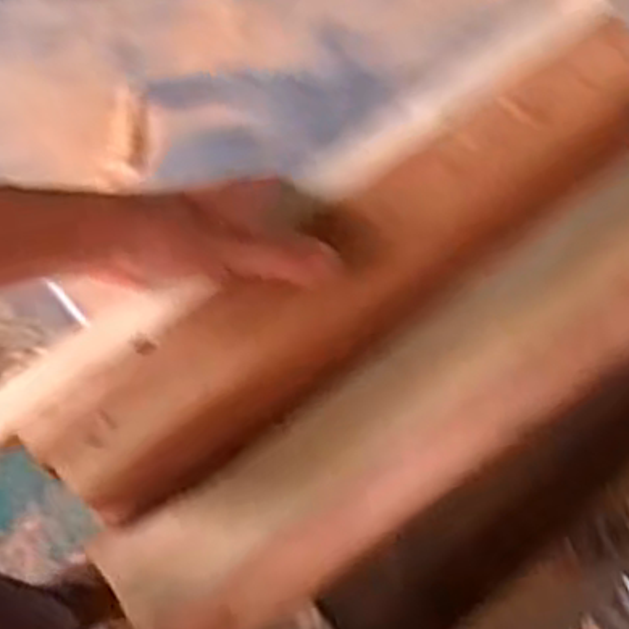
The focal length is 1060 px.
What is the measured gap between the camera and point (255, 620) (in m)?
0.600

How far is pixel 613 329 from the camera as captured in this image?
0.651 meters

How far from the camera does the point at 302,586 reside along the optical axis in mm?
601

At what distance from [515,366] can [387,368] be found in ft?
0.252

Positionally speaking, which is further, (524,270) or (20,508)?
(20,508)

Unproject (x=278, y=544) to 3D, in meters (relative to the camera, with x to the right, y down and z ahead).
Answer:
(-0.020, 0.129, 0.599)

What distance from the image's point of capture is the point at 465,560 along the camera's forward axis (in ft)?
2.122

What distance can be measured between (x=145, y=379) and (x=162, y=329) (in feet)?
0.101

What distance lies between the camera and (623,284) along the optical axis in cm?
65.8

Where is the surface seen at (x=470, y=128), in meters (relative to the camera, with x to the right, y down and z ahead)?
(0.094, -0.113, 0.637)

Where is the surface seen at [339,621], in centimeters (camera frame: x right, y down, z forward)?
(1.6, 19.2, 66.6)

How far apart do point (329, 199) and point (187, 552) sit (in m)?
0.222

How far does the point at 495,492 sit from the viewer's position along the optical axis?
0.669 meters

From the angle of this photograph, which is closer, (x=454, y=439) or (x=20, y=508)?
(x=454, y=439)

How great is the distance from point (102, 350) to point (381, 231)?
0.178 m

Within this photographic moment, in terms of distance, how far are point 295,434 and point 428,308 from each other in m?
0.109

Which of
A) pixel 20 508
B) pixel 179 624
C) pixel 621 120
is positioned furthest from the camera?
pixel 20 508

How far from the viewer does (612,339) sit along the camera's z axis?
65.0 centimetres

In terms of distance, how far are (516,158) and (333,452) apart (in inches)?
8.25

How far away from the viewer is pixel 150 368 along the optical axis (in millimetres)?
601

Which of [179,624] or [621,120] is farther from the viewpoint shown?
[621,120]

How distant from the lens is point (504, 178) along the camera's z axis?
0.639 meters

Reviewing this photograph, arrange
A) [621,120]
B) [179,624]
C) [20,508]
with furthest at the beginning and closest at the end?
[20,508], [621,120], [179,624]
